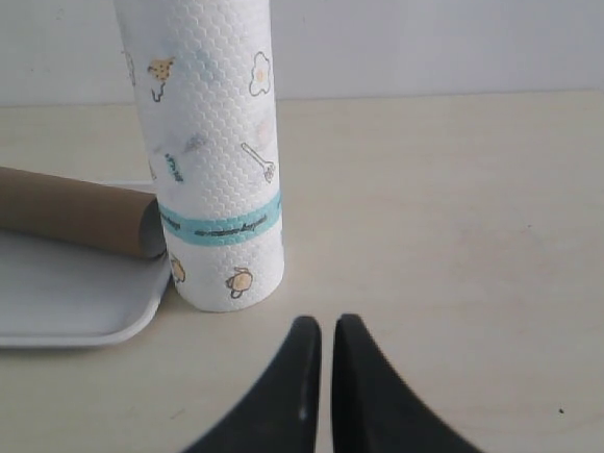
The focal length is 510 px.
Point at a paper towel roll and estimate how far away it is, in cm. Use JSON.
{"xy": [195, 41], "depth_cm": 26.3}
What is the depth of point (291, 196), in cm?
49.5
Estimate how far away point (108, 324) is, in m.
0.362
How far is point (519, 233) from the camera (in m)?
0.440
